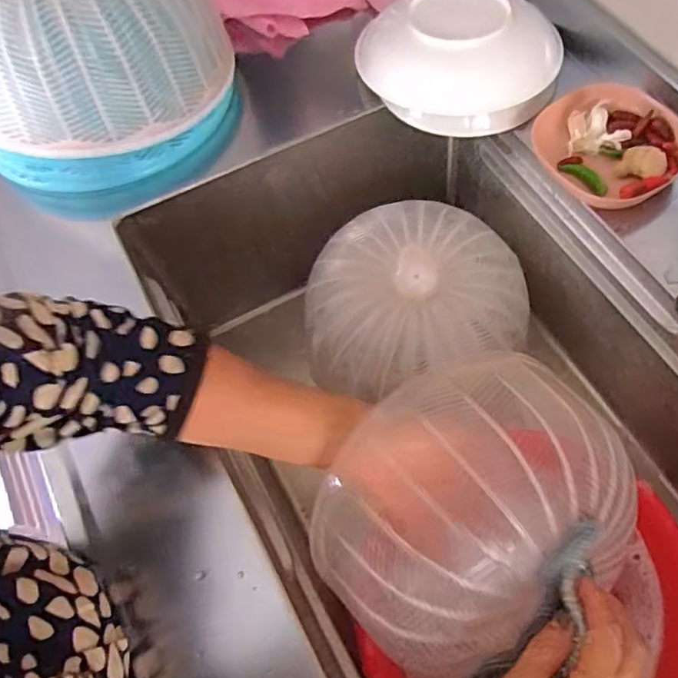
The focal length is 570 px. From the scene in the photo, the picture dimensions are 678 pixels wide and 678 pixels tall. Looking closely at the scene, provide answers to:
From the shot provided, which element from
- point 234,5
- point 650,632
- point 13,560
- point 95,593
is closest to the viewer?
point 13,560

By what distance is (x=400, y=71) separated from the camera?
55.4 centimetres

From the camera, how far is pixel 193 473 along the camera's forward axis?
0.478 metres

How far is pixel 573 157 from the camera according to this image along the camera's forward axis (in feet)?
1.626

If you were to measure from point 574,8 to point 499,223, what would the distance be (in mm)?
225

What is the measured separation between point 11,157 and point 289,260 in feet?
0.859

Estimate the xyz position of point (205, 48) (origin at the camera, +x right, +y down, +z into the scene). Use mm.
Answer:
(-110, -252, 538)

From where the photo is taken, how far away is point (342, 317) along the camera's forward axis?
0.544 meters

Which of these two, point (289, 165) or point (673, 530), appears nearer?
point (673, 530)

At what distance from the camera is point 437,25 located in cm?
55.6

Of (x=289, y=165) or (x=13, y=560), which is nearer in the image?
(x=13, y=560)

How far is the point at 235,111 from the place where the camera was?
60.7 cm

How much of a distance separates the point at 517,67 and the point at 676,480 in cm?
43.5

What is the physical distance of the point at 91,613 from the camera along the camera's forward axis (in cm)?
33.5

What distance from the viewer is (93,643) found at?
323 millimetres

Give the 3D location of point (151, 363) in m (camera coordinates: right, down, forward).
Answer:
(-0.106, 0.016, 0.360)

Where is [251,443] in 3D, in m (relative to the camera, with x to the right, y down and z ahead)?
(-0.054, 0.070, 0.385)

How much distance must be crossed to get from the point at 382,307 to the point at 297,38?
325 millimetres

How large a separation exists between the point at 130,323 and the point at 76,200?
10.72 inches

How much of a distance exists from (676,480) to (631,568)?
0.396ft

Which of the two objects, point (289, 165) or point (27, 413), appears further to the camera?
point (289, 165)

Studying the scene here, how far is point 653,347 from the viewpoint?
1.522 feet

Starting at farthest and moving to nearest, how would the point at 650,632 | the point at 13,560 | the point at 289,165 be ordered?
the point at 289,165
the point at 650,632
the point at 13,560
